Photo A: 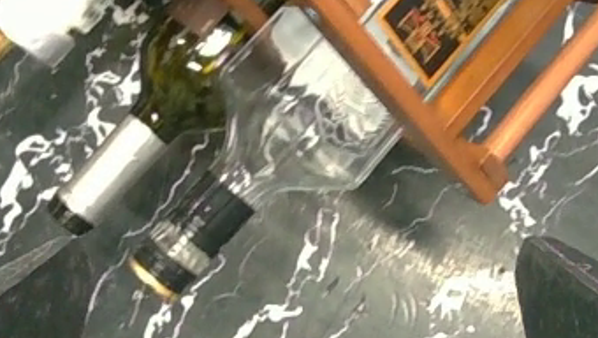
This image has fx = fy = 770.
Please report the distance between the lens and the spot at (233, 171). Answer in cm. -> ~33.0 cm.
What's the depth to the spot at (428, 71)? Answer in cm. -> ~33.3 cm.
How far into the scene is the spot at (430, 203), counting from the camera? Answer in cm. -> ~47.9 cm.
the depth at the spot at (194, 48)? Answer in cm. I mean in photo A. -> ~40.5 cm.
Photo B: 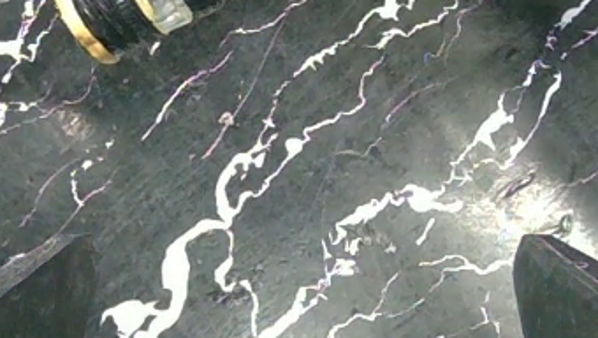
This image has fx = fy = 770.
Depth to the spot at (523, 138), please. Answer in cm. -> ~29.1 cm.
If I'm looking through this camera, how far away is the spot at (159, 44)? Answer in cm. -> ~33.9 cm.
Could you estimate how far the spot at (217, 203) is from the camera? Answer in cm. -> ~31.7 cm.
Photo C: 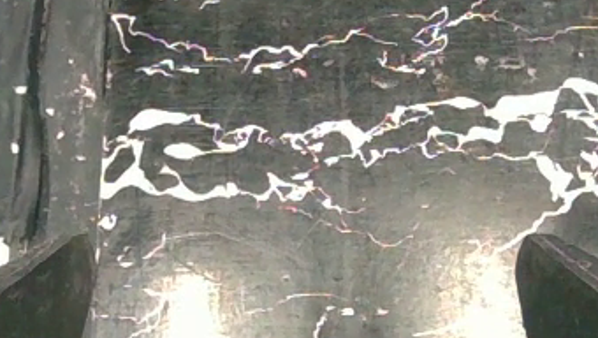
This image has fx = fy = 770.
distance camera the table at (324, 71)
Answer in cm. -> ~33.1 cm.
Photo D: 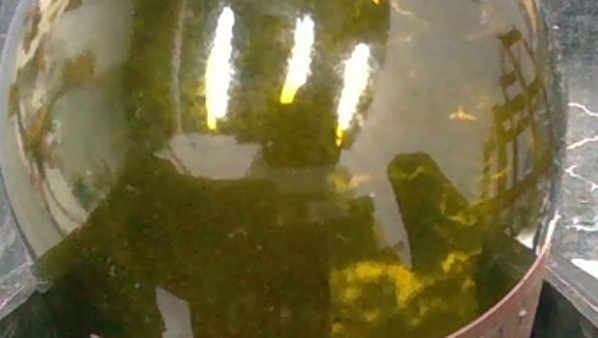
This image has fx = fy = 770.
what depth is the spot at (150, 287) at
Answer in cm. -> ~8.1 cm.
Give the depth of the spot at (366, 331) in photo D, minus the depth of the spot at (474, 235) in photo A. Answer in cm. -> -39.1 cm.
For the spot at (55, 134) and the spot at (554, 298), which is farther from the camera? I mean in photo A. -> The spot at (55, 134).
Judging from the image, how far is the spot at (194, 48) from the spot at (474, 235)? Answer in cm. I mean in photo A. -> ~20.6 cm.
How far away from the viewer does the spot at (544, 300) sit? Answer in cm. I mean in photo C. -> ~13.2 cm.
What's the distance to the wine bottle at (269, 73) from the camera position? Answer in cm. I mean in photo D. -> ~7.3 cm.
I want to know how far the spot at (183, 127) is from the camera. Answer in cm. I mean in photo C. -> ~33.0 cm.
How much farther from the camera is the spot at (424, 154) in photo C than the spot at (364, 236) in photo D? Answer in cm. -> 24.2 cm.
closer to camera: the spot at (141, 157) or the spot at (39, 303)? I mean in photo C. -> The spot at (39, 303).
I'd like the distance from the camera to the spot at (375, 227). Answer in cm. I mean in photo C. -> ~31.3 cm.
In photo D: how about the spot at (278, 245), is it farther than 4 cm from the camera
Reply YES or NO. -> YES.
